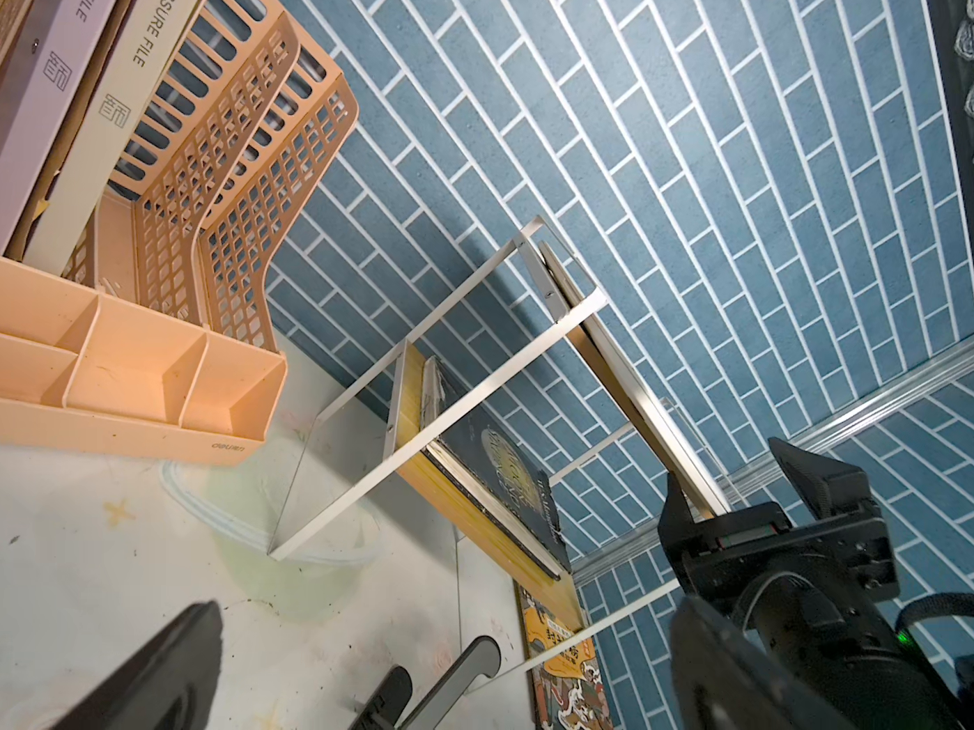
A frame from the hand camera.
The left/right displacement of the logo seen at column 112, row 110 relative to the tool tip is eighteen centimetres left.
Seen from the camera, the colourful book seen at column 33, row 92 lies at a depth of twenty-four centimetres.
Relative to my fingers, the colourful book seen at column 33, row 92 is on my left.
In the pointing direction, the distance still to close between the jaws and the logo seen at column 112, row 110 is twenty-two centimetres.
